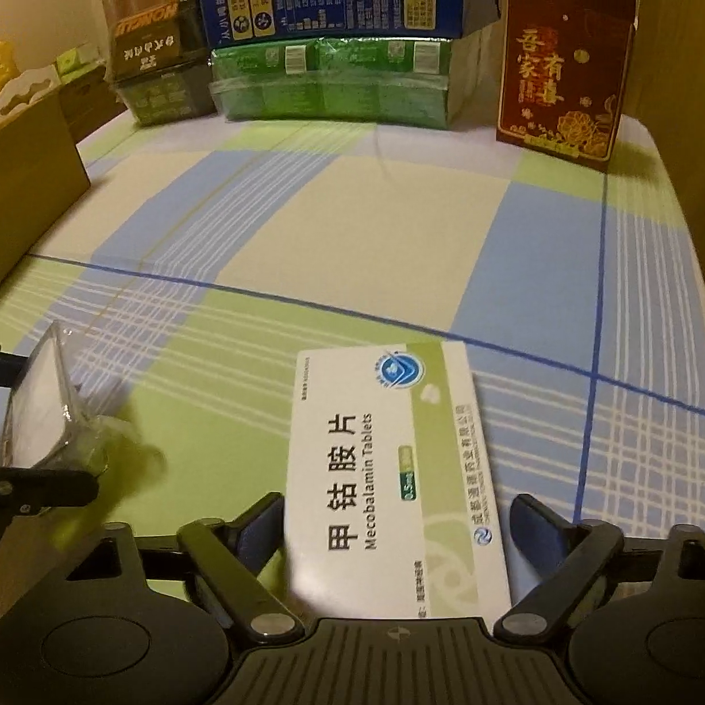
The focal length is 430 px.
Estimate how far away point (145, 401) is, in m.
0.195
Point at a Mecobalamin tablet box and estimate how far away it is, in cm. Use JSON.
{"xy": [394, 466], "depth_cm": 13.4}
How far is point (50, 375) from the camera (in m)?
0.142
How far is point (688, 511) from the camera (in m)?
0.157
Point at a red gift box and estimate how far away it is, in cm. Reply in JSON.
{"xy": [563, 81], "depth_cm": 25.3}
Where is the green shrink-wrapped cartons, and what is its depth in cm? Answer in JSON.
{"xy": [331, 81], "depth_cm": 32.8}
